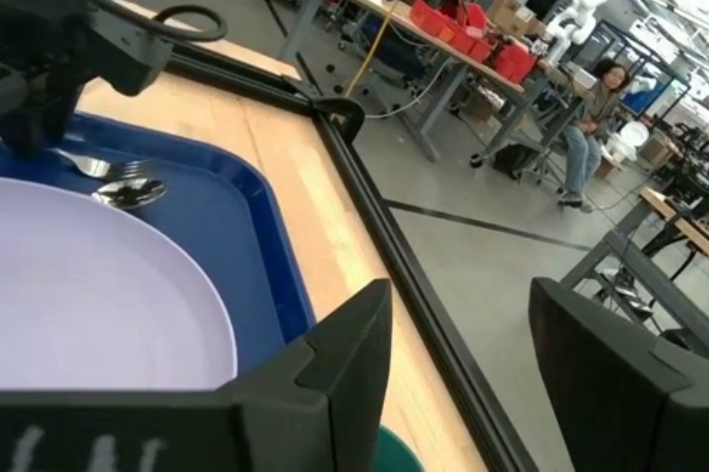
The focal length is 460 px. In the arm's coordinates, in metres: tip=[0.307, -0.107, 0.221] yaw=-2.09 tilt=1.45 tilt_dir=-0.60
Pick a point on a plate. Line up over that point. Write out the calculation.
Plate: pixel (70, 301)
Where the gripper would land: below the picture
Offset right in the picture ≈ -0.133 m
Offset up in the picture ≈ 0.136 m
Picture right, in the arm's axes = (cos(yaw), sin(yaw)) = (cos(-2.09), sin(-2.09)) = (-0.496, -0.868)
Picture up, in the arm's axes = (-sin(yaw), cos(yaw)) = (0.868, -0.496)
Move = offset right · picture right + offset up · picture up = -0.133 · (-0.496, -0.868) + 0.136 · (0.868, -0.496) = (0.184, 0.048) m
Goal = tip + move = (0.307, -0.107) + (0.184, 0.048) = (0.491, -0.059) m
Distance to move = √(0.184² + 0.048²) = 0.190 m
Lined up before moving (within 0.02 m)? 0.190 ≥ 0.02, so no
